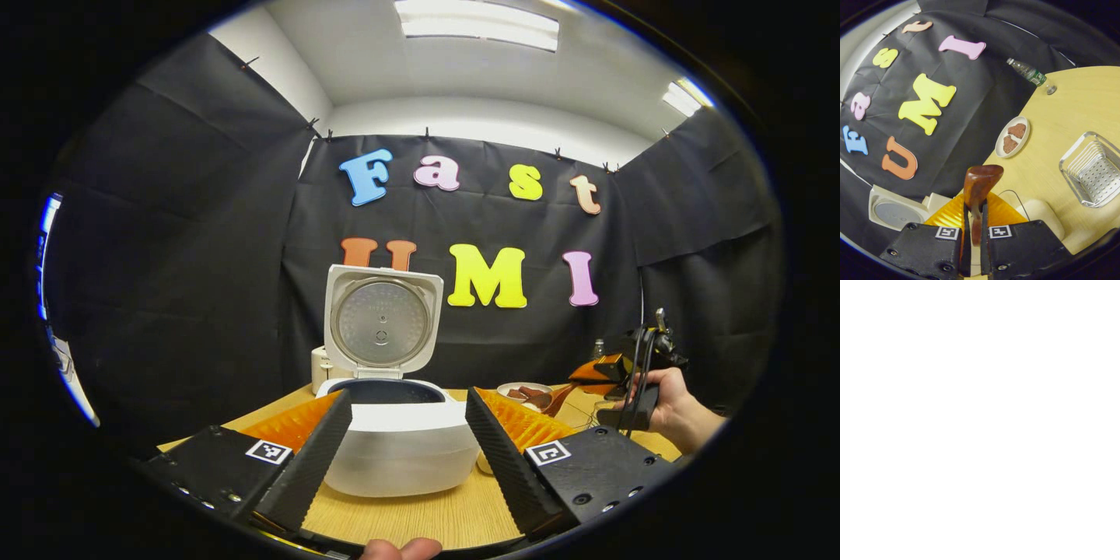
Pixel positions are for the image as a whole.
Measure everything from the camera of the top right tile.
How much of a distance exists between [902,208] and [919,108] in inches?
24.31

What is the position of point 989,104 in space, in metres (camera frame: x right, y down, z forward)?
(0.058, -0.227, 0.678)

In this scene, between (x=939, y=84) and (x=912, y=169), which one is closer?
(x=939, y=84)

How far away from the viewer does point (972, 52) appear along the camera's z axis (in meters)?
0.562

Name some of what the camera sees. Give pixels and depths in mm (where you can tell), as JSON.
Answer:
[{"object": "wire chopstick holder", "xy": [1094, 169]}, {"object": "clear rice container", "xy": [1040, 212]}, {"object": "plastic bottle", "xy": [1031, 74], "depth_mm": 371}, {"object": "wooden spoon", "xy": [978, 187], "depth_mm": 91}, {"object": "white plate", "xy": [1012, 137], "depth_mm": 574}]

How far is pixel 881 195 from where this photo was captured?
239 millimetres

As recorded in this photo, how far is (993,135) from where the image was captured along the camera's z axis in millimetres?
734

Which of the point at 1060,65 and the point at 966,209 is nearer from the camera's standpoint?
the point at 966,209

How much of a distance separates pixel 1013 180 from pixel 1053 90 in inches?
17.19

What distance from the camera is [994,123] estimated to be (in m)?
0.712

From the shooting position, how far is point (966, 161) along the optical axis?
30.20 inches

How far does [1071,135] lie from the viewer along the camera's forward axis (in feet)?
0.922

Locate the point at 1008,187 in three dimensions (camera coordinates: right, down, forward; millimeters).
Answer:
(104, 190, 407)

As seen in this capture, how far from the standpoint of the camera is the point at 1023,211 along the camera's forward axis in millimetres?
266

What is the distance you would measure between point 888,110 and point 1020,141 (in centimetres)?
82.4

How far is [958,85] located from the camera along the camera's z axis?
63.5 centimetres

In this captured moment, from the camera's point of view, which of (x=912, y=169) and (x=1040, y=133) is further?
(x=912, y=169)

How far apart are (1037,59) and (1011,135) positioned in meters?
0.647
